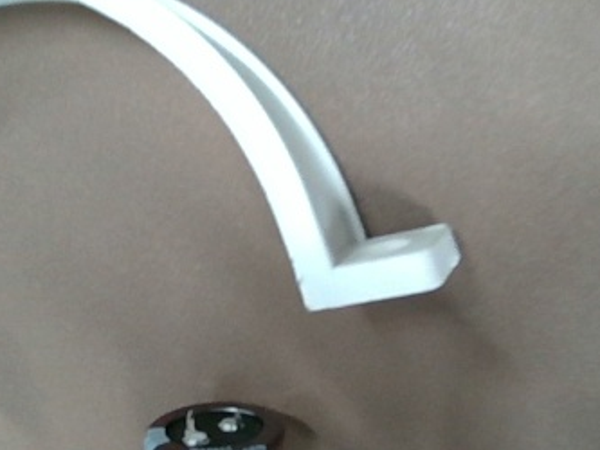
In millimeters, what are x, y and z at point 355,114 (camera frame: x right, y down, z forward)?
(11, -23, 147)

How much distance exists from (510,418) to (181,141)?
0.094m

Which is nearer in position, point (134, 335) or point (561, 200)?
point (561, 200)

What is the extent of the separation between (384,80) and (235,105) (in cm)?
3.5

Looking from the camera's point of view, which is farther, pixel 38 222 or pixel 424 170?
pixel 38 222

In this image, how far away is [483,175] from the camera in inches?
5.60

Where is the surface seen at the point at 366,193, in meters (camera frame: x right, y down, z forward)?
(0.014, -0.006, 0.148)

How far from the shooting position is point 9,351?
0.177 meters

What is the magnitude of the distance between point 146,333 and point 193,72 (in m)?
0.068

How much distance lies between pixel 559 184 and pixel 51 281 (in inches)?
4.67

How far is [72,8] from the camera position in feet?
0.521

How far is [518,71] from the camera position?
0.138 m

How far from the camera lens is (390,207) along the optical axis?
0.484 feet

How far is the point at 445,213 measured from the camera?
0.145 metres

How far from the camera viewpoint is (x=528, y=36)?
5.39 inches

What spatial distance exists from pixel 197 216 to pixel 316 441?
5.9 cm

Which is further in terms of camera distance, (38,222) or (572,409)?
(38,222)

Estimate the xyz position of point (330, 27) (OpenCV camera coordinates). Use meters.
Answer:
(0.006, -0.040, 0.145)

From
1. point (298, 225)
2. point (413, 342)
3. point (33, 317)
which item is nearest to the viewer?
point (298, 225)

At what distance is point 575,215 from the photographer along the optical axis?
13.9cm

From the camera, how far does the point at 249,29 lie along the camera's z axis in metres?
0.149

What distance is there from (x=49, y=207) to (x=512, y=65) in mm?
109

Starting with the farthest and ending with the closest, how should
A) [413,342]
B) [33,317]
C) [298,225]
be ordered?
[33,317] > [413,342] > [298,225]
